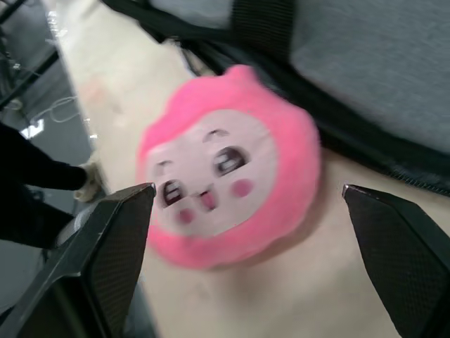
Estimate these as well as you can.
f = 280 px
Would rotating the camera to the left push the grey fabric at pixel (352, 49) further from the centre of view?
Yes

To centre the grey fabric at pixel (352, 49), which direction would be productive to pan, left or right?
Right

